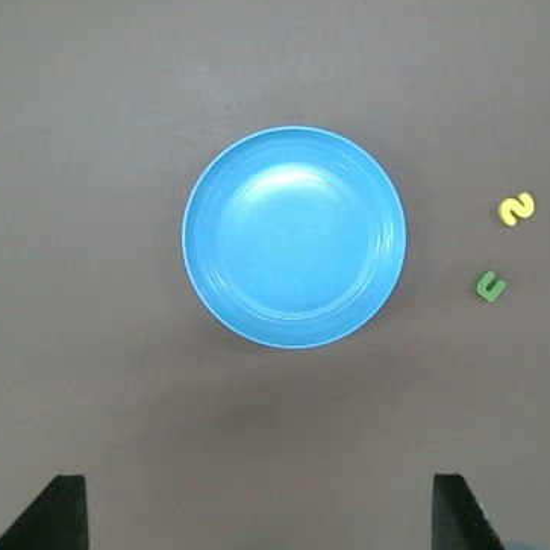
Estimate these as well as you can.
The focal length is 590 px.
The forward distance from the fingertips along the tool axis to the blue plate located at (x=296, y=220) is 37.9 cm.
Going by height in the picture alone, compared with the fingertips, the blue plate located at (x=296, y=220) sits higher.
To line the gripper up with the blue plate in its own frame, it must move 7.0 cm up.
